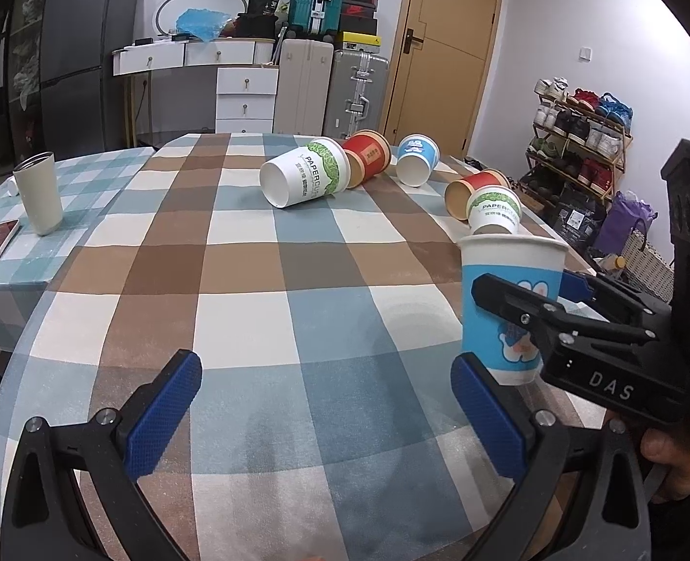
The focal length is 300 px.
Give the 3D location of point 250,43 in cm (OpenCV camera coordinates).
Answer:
(-49.7, -129.2, 120.1)

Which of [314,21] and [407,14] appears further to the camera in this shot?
[407,14]

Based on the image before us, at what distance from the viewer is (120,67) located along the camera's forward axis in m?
0.979

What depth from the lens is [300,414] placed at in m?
0.151

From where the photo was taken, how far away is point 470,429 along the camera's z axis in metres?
0.157

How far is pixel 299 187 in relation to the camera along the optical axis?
0.299m

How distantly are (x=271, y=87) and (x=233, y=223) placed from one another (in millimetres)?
1549

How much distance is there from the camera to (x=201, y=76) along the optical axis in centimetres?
150.0

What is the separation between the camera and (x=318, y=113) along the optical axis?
5.186 ft

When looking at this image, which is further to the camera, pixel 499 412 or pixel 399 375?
pixel 399 375

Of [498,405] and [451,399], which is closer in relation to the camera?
[498,405]

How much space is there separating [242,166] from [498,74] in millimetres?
2810

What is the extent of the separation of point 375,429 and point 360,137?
0.372 m

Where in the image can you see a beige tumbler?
[38,194]

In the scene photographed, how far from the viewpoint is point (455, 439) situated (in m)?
0.151

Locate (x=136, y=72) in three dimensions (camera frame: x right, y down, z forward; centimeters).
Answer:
(-115.2, -115.4, 106.3)

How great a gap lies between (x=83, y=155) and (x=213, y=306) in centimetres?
196.4

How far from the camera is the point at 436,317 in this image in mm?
230
